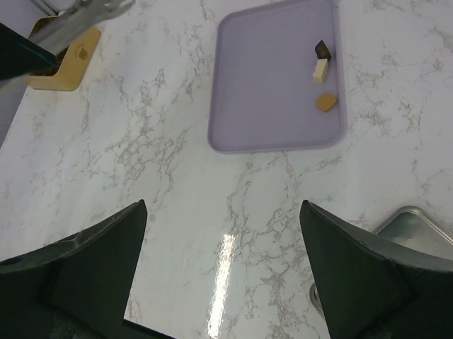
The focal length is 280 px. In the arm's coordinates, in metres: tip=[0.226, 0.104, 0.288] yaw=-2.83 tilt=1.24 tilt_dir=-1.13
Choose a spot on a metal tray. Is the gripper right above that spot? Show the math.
Metal tray: at (409, 227)
Where the gripper would land: (290, 246)
Gap right in the image ≈ 0.153 m
Gap up in the image ≈ 0.017 m
Image right, in the arm's axes = (cos(yaw), sin(yaw)) = (cos(-2.83), sin(-2.83)) = (-0.952, -0.307)
Image up, in the arm's axes = (-sin(yaw), cos(yaw)) = (0.307, -0.952)
Move = gap right × image right + gap up × image up = 0.153 × (-0.952, -0.307) + 0.017 × (0.307, -0.952) = (-0.140, -0.063) m
New position = tip + move = (0.226, 0.104) + (-0.140, -0.063) = (0.086, 0.041) m
Distance to move = √((-0.140)² + (-0.063)²) = 0.154 m
Lined up (within 0.02 m)? 0.154 ≥ 0.02, so no
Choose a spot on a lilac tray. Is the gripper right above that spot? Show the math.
Lilac tray: at (265, 90)
Where the gripper would land: (290, 246)
Gap right in the image ≈ -0.021 m
Gap up in the image ≈ 0.267 m
Image right, in the arm's axes = (cos(yaw), sin(yaw)) = (cos(-2.83), sin(-2.83)) = (-0.952, -0.307)
Image up, in the arm's axes = (-sin(yaw), cos(yaw)) = (0.307, -0.952)
Move = gap right × image right + gap up × image up = -0.021 × (-0.952, -0.307) + 0.267 × (0.307, -0.952) = (0.102, -0.248) m
New position = tip + move = (0.226, 0.104) + (0.102, -0.248) = (0.328, -0.144) m
Distance to move = √(0.102² + (-0.248)²) = 0.268 m
Lined up (within 0.02 m)? 0.268 ≥ 0.02, so no
